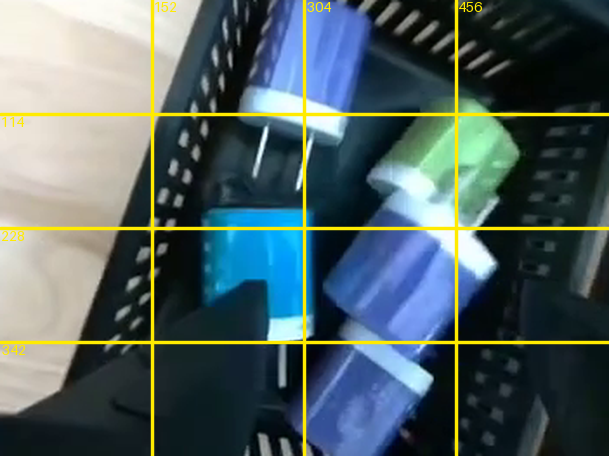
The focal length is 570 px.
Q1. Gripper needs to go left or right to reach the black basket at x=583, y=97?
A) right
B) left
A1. A

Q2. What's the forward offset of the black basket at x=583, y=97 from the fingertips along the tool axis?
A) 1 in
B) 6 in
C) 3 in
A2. C

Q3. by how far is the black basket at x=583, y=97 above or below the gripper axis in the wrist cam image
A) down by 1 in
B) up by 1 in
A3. B

